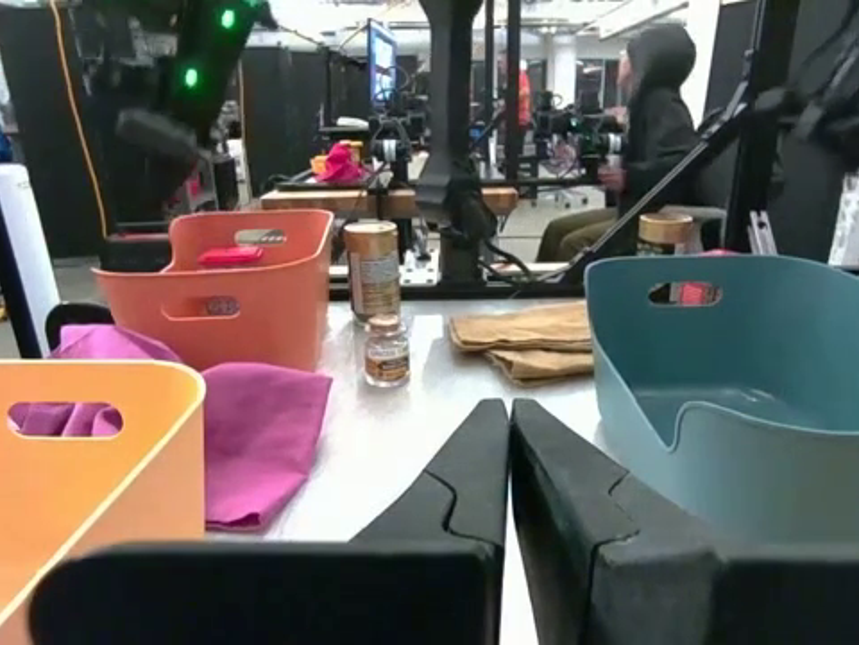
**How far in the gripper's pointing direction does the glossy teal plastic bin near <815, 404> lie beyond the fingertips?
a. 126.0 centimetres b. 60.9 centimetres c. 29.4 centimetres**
c.

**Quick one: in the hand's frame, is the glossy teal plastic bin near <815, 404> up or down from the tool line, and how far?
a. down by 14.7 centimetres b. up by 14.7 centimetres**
a.

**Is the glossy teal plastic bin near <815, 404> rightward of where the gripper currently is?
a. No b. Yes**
b.

